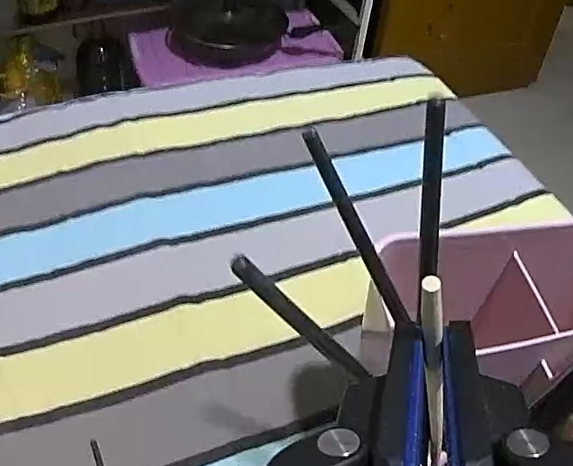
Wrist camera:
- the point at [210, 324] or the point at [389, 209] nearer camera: point at [210, 324]
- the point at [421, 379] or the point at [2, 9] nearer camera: point at [421, 379]
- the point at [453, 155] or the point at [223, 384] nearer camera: point at [223, 384]
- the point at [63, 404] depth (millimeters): 290
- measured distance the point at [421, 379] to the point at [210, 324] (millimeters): 249
